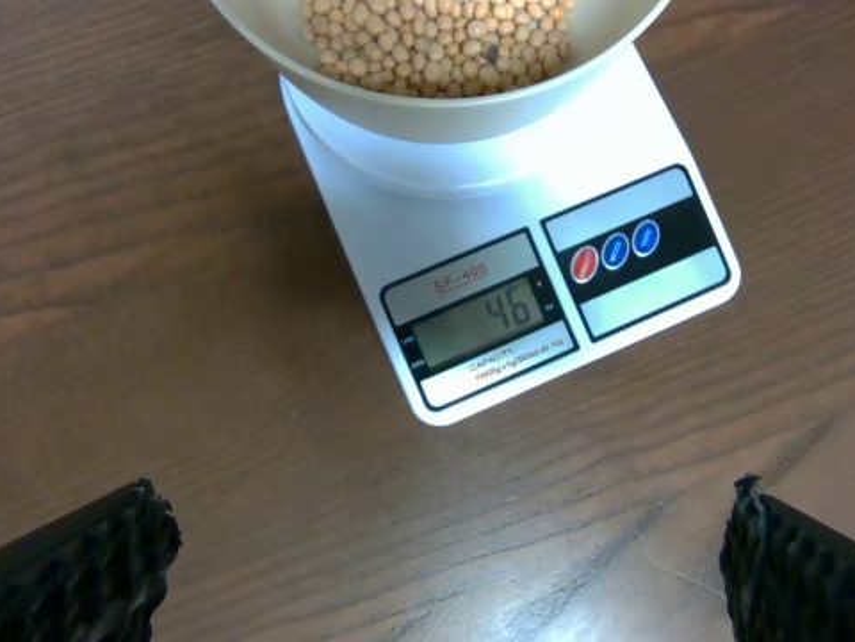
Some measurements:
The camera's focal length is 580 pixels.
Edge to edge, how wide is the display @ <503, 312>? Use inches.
0.8
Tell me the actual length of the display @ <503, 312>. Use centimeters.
5.1
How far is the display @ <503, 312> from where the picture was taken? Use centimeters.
24.1
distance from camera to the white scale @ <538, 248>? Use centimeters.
24.3
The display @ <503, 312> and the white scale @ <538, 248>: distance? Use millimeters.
31
